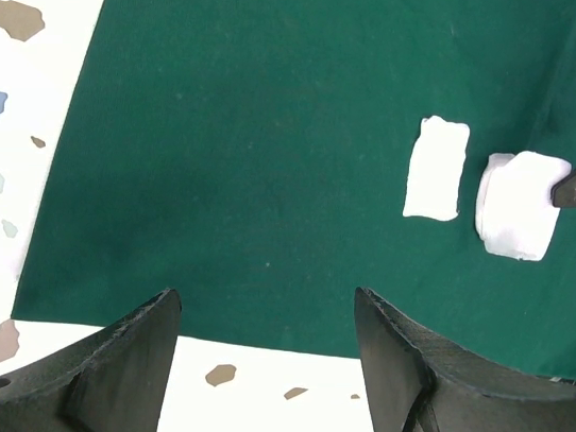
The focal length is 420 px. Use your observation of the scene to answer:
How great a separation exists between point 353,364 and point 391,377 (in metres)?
0.207

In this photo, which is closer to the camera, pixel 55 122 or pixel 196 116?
pixel 55 122

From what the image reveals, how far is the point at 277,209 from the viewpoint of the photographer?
0.236 m

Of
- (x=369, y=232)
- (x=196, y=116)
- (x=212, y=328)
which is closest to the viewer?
(x=196, y=116)

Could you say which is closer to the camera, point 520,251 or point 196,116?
point 196,116

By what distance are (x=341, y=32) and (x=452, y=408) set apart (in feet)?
0.701

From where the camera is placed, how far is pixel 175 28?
0.192 metres

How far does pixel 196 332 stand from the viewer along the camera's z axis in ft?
0.747

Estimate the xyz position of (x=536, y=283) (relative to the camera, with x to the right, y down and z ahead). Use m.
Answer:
(0.231, 0.063, 0.379)

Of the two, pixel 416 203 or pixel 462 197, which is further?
pixel 462 197

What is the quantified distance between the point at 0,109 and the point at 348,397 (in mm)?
272

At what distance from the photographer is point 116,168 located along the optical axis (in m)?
0.192

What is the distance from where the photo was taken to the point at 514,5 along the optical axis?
0.291 meters

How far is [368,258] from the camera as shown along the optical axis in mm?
275

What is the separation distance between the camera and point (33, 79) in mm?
170

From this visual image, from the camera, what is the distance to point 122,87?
0.612 feet

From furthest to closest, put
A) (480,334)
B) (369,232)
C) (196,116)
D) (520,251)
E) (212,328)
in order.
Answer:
(480,334) → (520,251) → (369,232) → (212,328) → (196,116)

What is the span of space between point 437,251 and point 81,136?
0.244m

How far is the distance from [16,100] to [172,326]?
0.116 metres

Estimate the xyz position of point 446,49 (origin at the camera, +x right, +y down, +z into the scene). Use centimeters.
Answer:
(10.3, -10.9, 27.0)

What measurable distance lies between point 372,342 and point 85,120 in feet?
0.497

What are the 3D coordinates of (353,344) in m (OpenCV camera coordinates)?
(0.046, 0.090, 0.286)

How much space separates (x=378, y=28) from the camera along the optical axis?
9.54 inches
